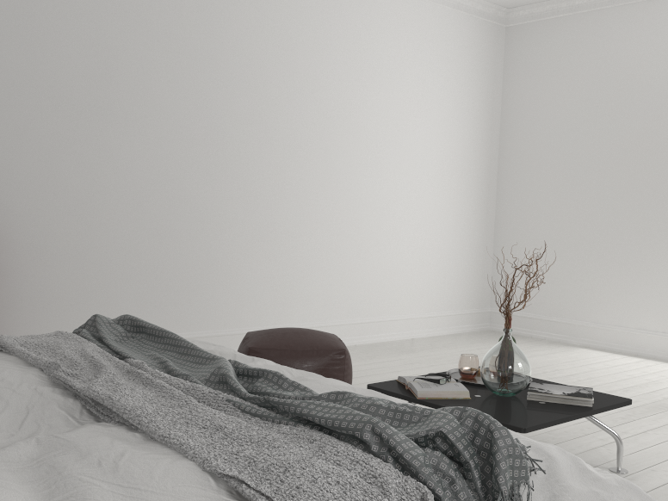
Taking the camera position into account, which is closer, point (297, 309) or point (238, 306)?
point (238, 306)

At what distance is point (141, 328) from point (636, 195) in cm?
485

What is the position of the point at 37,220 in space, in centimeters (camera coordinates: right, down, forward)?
(-174, -17, 443)

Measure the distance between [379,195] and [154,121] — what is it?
83.5 inches

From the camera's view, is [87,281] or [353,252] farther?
[353,252]

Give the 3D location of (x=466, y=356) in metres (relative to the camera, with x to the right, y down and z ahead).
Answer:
(0.62, 0.50, 3.56)

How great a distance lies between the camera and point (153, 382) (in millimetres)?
2064

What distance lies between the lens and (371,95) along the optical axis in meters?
6.19

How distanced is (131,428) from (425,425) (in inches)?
27.8

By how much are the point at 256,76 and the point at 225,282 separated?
4.86 feet

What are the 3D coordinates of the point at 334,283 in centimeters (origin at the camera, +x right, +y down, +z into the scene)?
(0, 26, 605)

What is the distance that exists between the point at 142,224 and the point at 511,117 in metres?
3.91

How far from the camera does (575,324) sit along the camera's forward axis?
6762 mm

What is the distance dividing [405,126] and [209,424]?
16.6 ft

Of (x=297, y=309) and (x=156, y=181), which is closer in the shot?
(x=156, y=181)

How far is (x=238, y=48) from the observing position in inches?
209

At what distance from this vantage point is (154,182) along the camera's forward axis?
4931mm

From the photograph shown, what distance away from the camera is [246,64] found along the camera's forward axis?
17.6 feet

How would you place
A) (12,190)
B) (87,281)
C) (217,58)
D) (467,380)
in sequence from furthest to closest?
(217,58) > (87,281) > (12,190) > (467,380)

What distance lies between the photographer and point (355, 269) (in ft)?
20.3

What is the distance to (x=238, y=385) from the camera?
198 centimetres

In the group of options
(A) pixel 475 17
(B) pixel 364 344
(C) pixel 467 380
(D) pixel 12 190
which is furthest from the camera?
(A) pixel 475 17

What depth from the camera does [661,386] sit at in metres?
5.11
